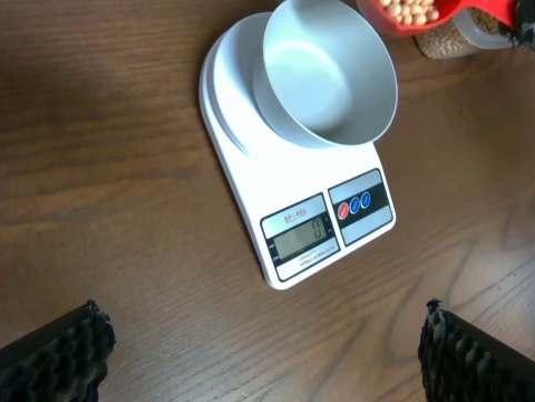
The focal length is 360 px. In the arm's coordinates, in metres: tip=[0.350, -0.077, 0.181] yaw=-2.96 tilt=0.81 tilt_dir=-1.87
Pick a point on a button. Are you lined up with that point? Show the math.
Button: at (344, 206)
Going straight down, the gripper lands at: (152, 304)
Error right in the picture ≈ 0.160 m
Error up in the picture ≈ 0.085 m
Picture right, in the arm's axes = (cos(yaw), sin(yaw)) = (cos(-2.96), sin(-2.96)) = (-0.984, -0.181)
Picture up, in the arm's axes = (-sin(yaw), cos(yaw)) = (0.181, -0.984)
Move = error right × picture right + error up × picture up = 0.160 × (-0.984, -0.181) + 0.085 × (0.181, -0.984) = (-0.142, -0.113) m
Goal = tip + move = (0.350, -0.077) + (-0.142, -0.113) = (0.208, -0.190) m
Distance to move = √((-0.142)² + (-0.113)²) = 0.181 m
Lined up (within 0.02 m)? 0.181 ≥ 0.02, so no
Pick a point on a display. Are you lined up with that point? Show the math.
Display: at (307, 233)
Going straight down, the gripper lands at: (152, 304)
Error right in the picture ≈ 0.120 m
Error up in the picture ≈ 0.058 m
Picture right, in the arm's axes = (cos(yaw), sin(yaw)) = (cos(-2.96), sin(-2.96)) = (-0.984, -0.181)
Picture up, in the arm's axes = (-sin(yaw), cos(yaw)) = (0.181, -0.984)
Move = error right × picture right + error up × picture up = 0.120 × (-0.984, -0.181) + 0.058 × (0.181, -0.984) = (-0.108, -0.079) m
Goal = tip + move = (0.350, -0.077) + (-0.108, -0.079) = (0.242, -0.156) m
Distance to move = √((-0.108)² + (-0.079)²) = 0.134 m
Lined up (within 0.02 m)? 0.134 ≥ 0.02, so no
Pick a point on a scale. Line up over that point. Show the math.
Scale: at (312, 194)
Going straight down, the gripper lands at: (152, 304)
Error right in the picture ≈ 0.124 m
Error up in the picture ≈ 0.091 m
Picture right, in the arm's axes = (cos(yaw), sin(yaw)) = (cos(-2.96), sin(-2.96)) = (-0.984, -0.181)
Picture up, in the arm's axes = (-sin(yaw), cos(yaw)) = (0.181, -0.984)
Move = error right × picture right + error up × picture up = 0.124 × (-0.984, -0.181) + 0.091 × (0.181, -0.984) = (-0.106, -0.112) m
Goal = tip + move = (0.350, -0.077) + (-0.106, -0.112) = (0.244, -0.189) m
Distance to move = √((-0.106)² + (-0.112)²) = 0.154 m
Lined up already (within 0.02 m)? 0.154 ≥ 0.02, so no
